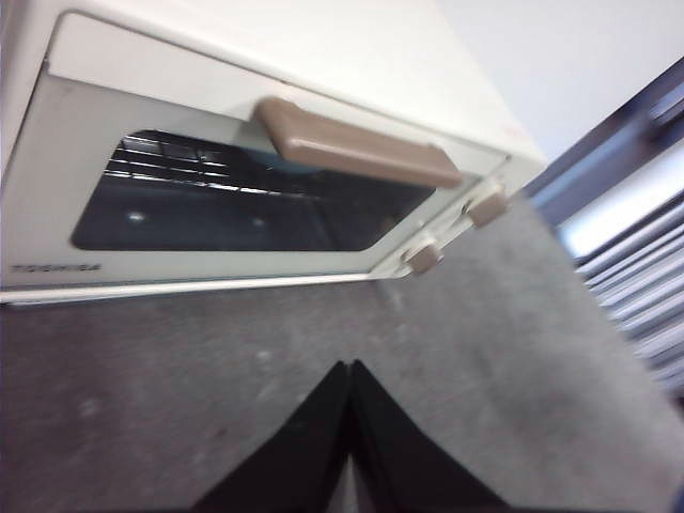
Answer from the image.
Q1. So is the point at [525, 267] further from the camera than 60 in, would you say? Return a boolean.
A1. False

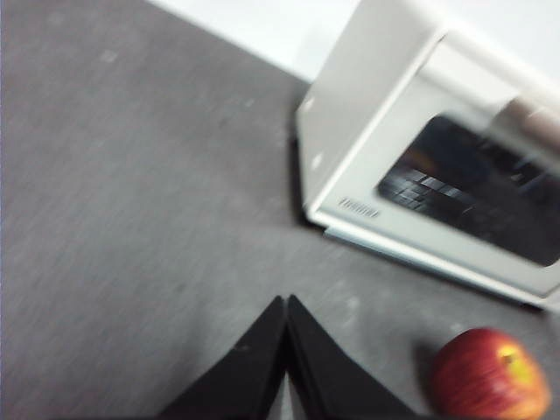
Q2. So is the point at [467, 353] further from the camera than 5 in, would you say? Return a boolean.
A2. True

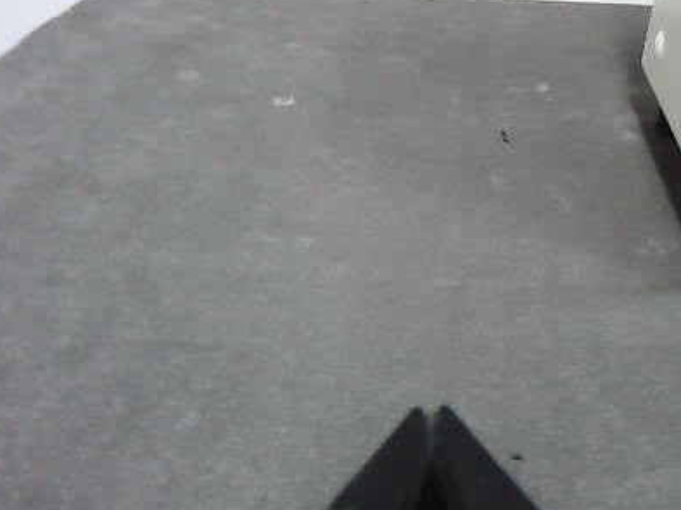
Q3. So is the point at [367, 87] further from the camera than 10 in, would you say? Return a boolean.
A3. True

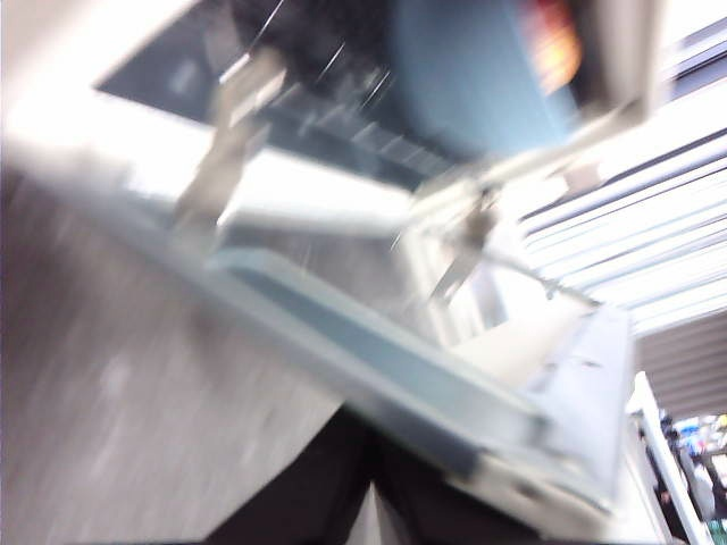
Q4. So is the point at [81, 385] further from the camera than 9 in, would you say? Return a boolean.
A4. False

